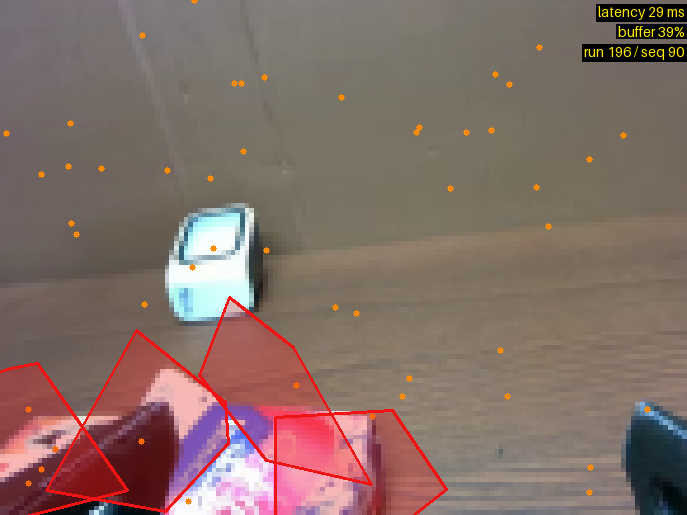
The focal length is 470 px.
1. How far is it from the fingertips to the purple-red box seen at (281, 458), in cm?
18.6 centimeters
